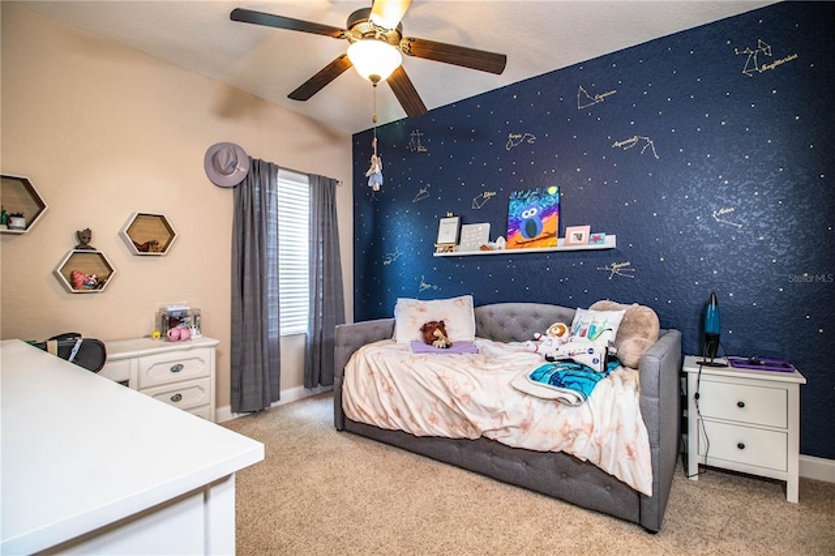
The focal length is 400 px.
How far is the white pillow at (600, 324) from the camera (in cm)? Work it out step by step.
Opposite edges: (571, 322), (619, 324)
True span ≈ 29.6 cm
Span in the image = √((619 - 571)² + (324 - 322)²) = 48 px
Distance from the camera = focal length × true span / span in the image = 400 × 29.6 / 48 = 246.7 cm
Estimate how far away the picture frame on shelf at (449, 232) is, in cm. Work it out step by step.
Opposite edges: (448, 216), (448, 245)
True span ≈ 25.2 cm
Span in the image = 245 - 216 = 29 px
Distance from the camera = focal length × true span / span in the image = 400 × 25.2 / 29 = 347.6 cm
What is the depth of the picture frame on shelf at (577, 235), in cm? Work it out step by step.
Opposite edges: (564, 235), (589, 235)
True span ≈ 18.2 cm
Span in the image = 589 - 564 = 25 px
Distance from the camera = focal length × true span / span in the image = 400 × 18.2 / 25 = 291.2 cm
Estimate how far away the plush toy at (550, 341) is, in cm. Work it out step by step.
Opposite edges: (530, 350), (567, 325)
True span ≈ 29.1 cm
Span in the image = √((567 - 530)² + (350 - 325)²) = 45 px
Distance from the camera = focal length × true span / span in the image = 400 × 29.1 / 45 = 258.7 cm
